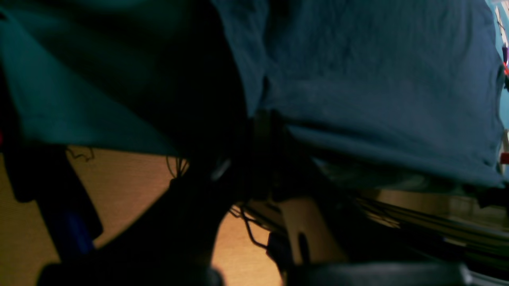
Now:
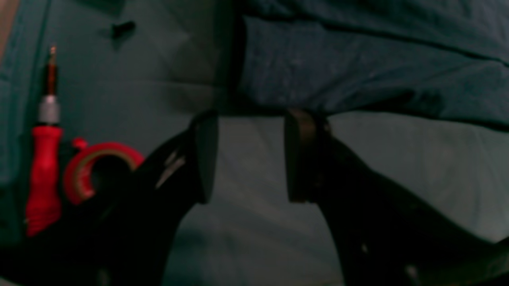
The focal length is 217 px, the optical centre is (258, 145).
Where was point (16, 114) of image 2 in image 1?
out of view
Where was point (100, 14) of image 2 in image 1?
out of view
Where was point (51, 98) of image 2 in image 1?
out of view
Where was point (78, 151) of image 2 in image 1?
out of view
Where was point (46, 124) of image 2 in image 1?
out of view
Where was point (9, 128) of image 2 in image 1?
out of view
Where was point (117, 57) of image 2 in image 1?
out of view
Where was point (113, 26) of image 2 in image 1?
out of view
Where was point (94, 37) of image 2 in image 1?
out of view
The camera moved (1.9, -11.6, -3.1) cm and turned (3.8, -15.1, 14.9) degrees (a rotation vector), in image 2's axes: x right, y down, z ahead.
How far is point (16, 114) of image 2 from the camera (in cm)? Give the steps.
Match in image 1: out of view, so can't triangulate
Estimated depth ≈ 14.8 cm
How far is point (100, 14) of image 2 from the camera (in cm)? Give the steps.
Match in image 1: out of view, so can't triangulate
Estimated depth ≈ 17.0 cm
